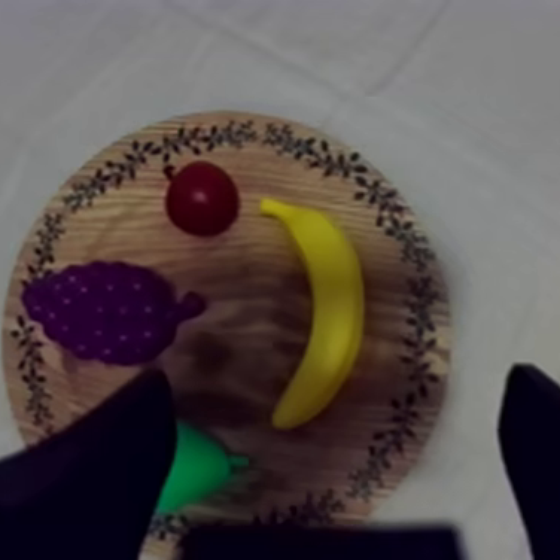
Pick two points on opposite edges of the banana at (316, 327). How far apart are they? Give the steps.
Real size ≈ 12.4 cm
Opposite edges: (310, 209), (321, 410)
Size in the image = √((321 − 310)² + (410 − 209)²) = 201 px
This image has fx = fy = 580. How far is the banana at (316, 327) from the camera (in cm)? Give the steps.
Depth = focal length × real size ÷ size in the image = 580 × 12.4 ÷ 201 = 35.8 cm
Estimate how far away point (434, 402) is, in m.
0.360
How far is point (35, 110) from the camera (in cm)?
38.7
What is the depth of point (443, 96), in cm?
41.5
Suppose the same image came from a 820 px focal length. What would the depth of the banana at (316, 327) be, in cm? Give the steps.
Depth = focal length × real size ÷ size in the image = 820 × 12.4 ÷ 201 = 50.6 cm
